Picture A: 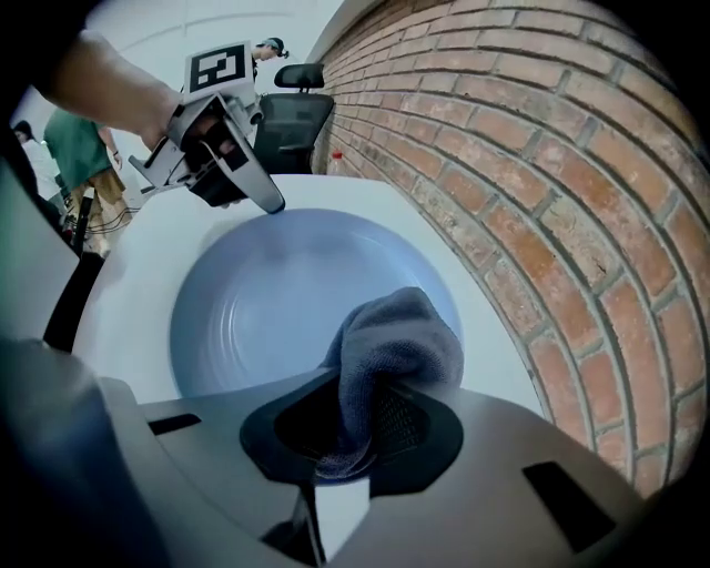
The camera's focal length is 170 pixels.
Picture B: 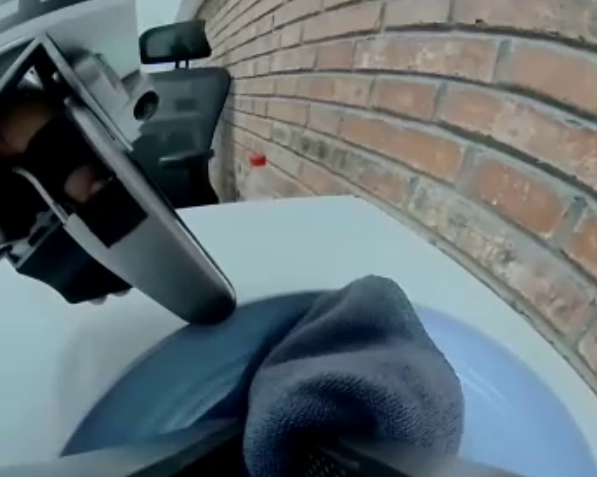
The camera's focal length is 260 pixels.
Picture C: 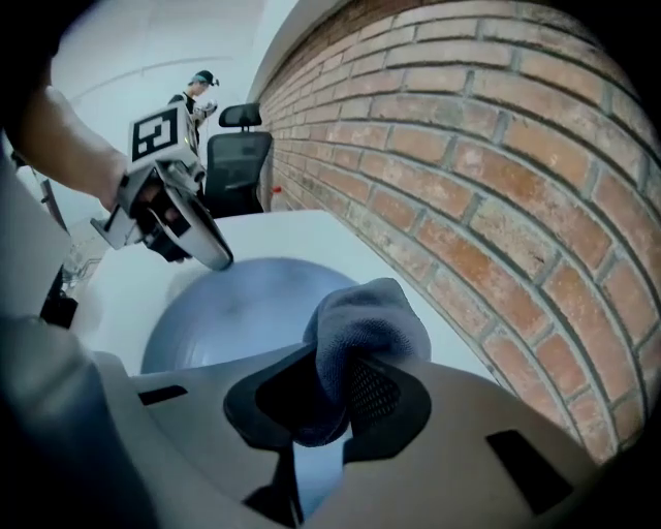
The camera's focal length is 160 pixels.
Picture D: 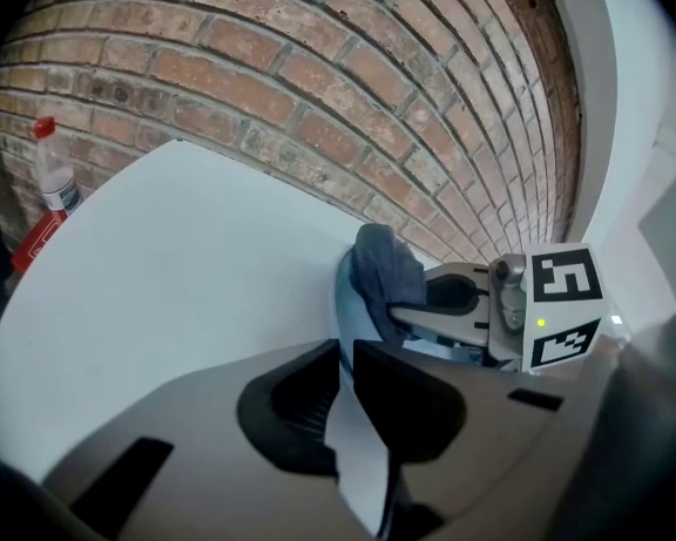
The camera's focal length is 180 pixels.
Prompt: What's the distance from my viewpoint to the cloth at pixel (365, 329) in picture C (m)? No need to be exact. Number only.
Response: 0.09

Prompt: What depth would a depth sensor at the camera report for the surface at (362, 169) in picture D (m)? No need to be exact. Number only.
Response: 0.28

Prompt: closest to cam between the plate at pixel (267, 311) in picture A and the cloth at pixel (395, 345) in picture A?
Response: cloth

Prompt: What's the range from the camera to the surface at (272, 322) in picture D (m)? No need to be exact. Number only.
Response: 0.16

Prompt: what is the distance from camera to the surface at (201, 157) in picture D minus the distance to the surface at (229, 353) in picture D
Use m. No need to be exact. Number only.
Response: 0.06

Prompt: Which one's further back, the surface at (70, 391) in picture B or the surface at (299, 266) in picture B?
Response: surface at (299, 266) in picture B

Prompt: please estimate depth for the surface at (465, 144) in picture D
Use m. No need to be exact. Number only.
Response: 0.25

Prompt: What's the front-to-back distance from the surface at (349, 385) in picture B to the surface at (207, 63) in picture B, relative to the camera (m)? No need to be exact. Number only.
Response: 1.24

